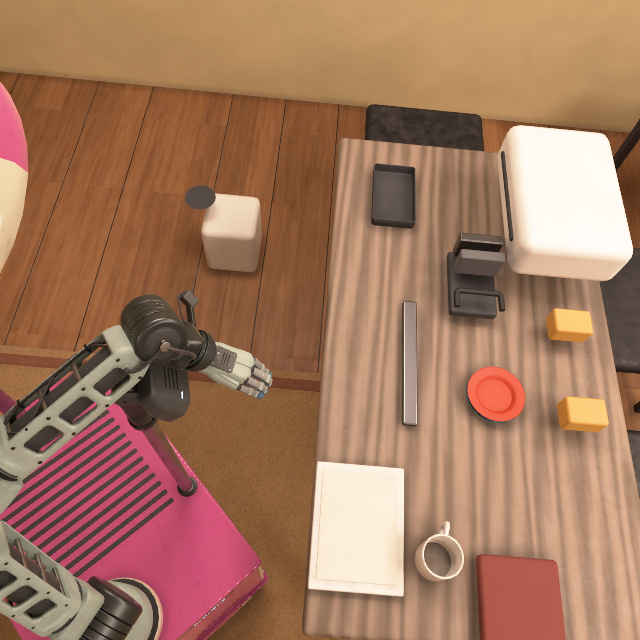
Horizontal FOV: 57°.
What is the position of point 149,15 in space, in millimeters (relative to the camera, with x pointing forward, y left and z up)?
(2728, 792, 1415)

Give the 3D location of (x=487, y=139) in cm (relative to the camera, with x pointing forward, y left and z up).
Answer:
(304.5, -86.9, 93.6)

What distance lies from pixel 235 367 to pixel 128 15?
2.456 metres

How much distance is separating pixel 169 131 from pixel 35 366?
134.9 centimetres

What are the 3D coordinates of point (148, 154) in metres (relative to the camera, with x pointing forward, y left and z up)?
(2.861, 0.836, 0.807)

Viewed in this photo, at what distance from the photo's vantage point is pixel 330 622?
126.0 cm

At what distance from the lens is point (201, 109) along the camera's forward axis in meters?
3.025

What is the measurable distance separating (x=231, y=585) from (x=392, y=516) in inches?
16.97

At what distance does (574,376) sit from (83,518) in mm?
1325

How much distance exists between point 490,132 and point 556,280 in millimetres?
1619

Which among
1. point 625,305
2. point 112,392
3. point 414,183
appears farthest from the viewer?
point 625,305

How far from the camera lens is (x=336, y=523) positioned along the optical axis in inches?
52.61

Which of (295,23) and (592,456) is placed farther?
(295,23)

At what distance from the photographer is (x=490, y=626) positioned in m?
1.243

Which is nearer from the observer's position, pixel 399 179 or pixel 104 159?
pixel 399 179

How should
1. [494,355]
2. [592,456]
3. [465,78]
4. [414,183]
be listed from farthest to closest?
1. [465,78]
2. [414,183]
3. [494,355]
4. [592,456]

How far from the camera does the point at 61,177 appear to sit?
2.762 meters

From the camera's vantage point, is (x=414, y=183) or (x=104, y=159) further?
(x=104, y=159)

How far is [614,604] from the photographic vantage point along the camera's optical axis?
51.59 inches

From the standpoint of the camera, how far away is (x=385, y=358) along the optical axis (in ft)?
5.132

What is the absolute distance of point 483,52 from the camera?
2.774 m

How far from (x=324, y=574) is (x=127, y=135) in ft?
7.862

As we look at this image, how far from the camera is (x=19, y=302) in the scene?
2439mm
